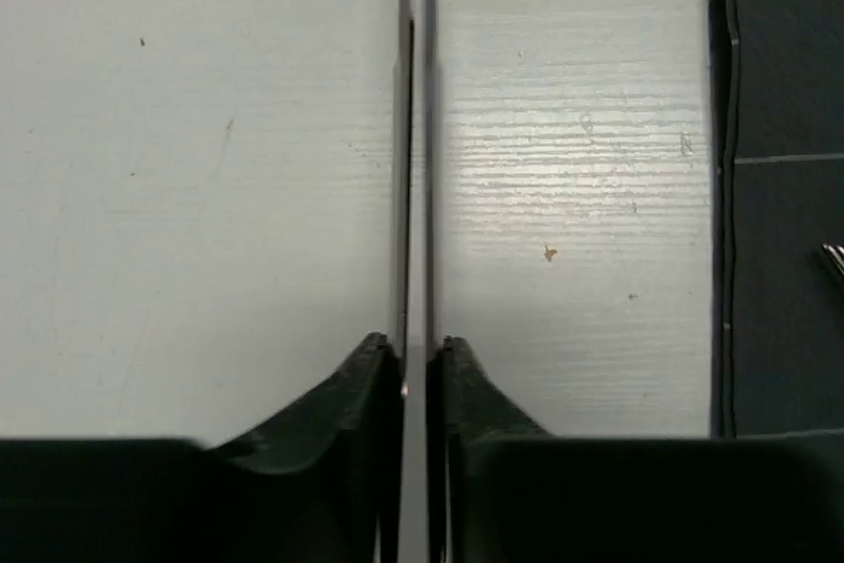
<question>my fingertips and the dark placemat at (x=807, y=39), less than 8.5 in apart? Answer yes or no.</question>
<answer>Yes.</answer>
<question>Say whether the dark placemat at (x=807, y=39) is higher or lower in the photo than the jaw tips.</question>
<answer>Higher.</answer>
